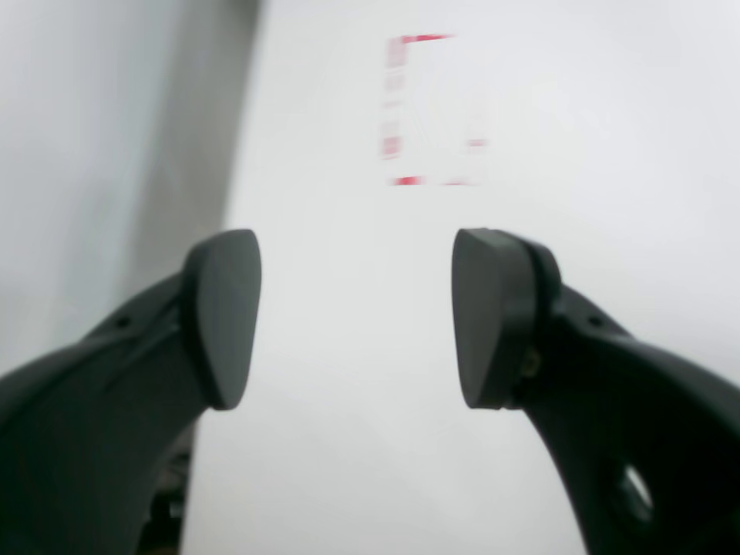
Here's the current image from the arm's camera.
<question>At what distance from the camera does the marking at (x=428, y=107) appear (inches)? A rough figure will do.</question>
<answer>15 in</answer>
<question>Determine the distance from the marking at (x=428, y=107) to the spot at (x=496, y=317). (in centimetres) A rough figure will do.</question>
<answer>35 cm</answer>
